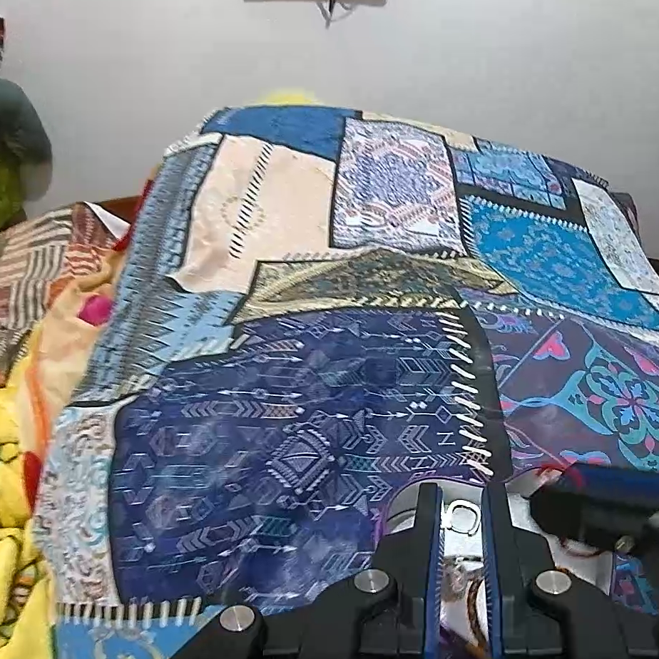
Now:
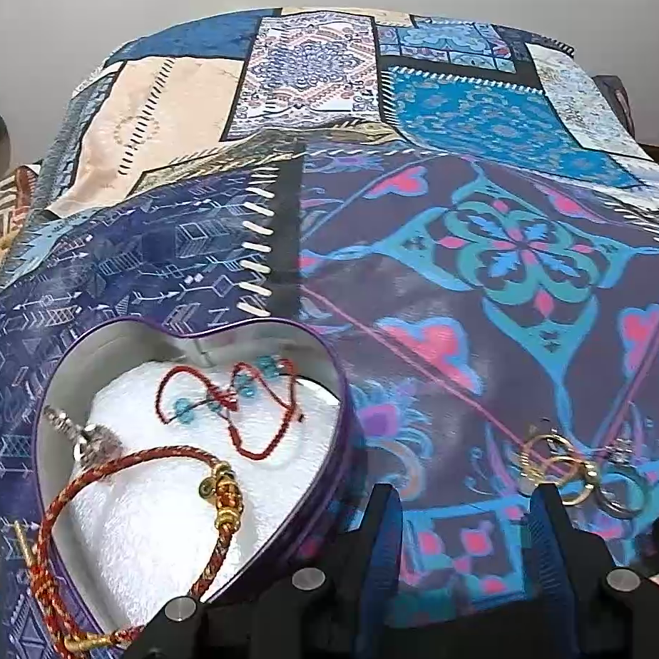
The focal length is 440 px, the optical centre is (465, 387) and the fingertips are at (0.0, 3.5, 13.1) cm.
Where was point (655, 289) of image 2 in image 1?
out of view
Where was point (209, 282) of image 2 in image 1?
[431, 410]
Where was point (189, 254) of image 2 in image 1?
[408, 383]
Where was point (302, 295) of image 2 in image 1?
[507, 429]
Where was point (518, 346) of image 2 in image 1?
[637, 470]
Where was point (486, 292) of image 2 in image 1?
[620, 435]
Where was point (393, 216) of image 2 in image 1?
[556, 376]
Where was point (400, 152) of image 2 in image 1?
[535, 313]
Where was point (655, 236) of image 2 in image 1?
out of view
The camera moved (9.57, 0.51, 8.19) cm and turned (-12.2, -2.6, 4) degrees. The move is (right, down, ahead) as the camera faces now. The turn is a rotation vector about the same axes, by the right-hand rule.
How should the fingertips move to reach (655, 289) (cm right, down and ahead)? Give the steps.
In image 1: out of view, so can't triangulate
Depth by eye ≈ 19.2 cm
Right of the camera ≈ 9.0 cm
Down from the camera ≈ -4.7 cm
Offset = (right, down, depth) - fingertips = (9.0, -4.7, 19.2) - (0.0, 3.5, 13.1) = (9.0, -8.2, 6.1) cm
Between the fingers? no
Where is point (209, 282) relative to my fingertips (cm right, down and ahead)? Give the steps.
In image 1: (431, 410)
Lens distortion: too large to triangulate
Depth by eye ≈ 15.1 cm
Right of the camera ≈ -10.3 cm
Down from the camera ≈ -4.2 cm
Offset = (right, down, depth) - fingertips = (-10.3, -4.2, 15.1) - (0.0, 3.5, 13.1) = (-10.3, -7.7, 2.0) cm
Between the fingers? no
